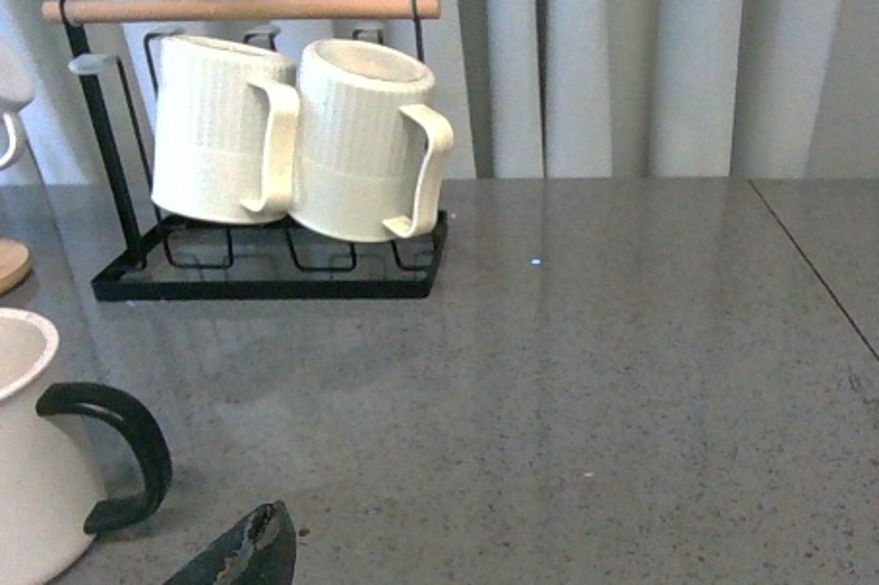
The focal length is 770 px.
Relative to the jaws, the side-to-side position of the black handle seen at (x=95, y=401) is 6 inches to the left.
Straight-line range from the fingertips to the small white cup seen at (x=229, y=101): 16 inches.
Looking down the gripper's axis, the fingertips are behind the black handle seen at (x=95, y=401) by 6 inches.
